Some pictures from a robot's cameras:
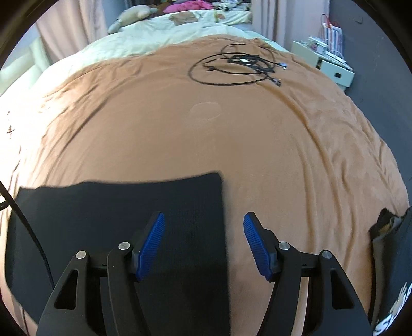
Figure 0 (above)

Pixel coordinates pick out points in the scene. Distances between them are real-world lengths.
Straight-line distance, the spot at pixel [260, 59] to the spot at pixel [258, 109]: 0.24 m.
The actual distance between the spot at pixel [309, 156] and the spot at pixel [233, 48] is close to 0.41 m.
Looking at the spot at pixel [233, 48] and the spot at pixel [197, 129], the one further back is the spot at pixel [233, 48].
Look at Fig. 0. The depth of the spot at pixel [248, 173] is 0.19 m.
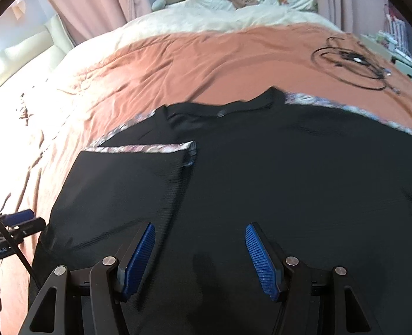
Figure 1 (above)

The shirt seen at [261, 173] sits 0.18 m from the camera.
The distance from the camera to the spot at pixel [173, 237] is 0.16 m.
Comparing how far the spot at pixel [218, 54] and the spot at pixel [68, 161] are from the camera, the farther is the spot at pixel [218, 54].
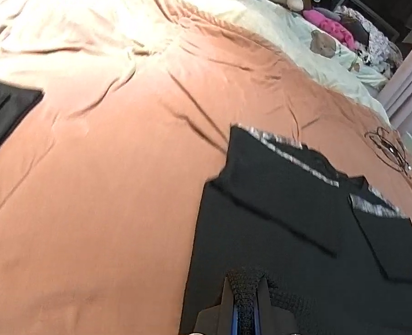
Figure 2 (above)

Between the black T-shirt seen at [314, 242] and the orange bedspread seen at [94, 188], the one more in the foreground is the orange bedspread.
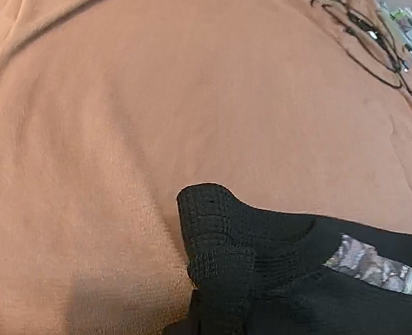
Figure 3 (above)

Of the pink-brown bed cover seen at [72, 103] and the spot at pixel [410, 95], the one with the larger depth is the spot at pixel [410, 95].
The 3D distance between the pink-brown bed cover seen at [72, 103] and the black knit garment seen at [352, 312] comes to 0.20 m.
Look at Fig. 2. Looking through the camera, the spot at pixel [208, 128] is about 0.51 m away.
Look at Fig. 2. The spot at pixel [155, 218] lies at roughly 0.31 m from the camera.
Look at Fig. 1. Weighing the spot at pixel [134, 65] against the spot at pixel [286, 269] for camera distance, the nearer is the spot at pixel [286, 269].
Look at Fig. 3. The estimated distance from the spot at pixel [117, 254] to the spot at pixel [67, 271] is 0.02 m.
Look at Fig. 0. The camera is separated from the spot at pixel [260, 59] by 0.35 m.
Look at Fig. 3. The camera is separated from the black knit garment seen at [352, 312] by 0.15 m.
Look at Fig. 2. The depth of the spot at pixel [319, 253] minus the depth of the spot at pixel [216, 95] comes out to -0.28 m.
